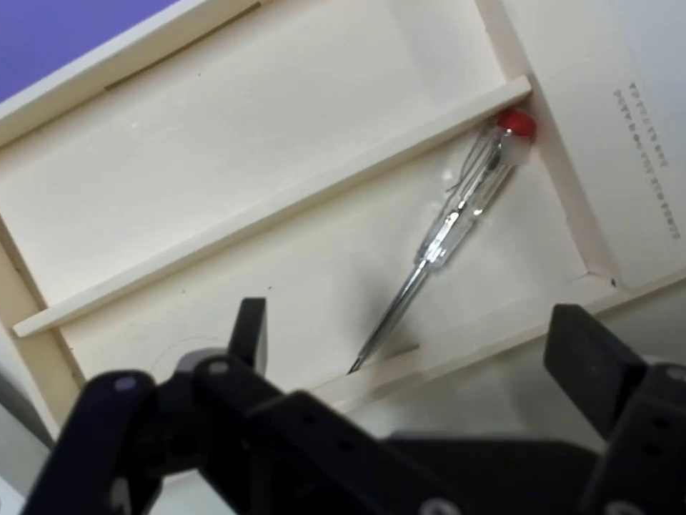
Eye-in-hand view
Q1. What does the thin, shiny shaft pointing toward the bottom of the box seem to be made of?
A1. Metal

Q2. In the actual world, the divider located at [274, 206] is how far from point [91, 90]? A rough figure will do.
A2. 10 cm

Q3. Any idea how far the pen located at [436, 242] is from point [261, 340]? A rough figure will do.
A3. 12 cm

Q4. For this image, determine the depth of the divider located at [274, 206]. A rough figure will do.
A4. 23 cm

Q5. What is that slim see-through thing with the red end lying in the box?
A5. A screwdriver-style voltage tester

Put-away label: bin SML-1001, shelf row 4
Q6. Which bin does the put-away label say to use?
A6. SML-1001

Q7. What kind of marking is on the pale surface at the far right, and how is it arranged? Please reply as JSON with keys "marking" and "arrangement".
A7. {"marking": "small dark marks", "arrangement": "two slanted lines"}

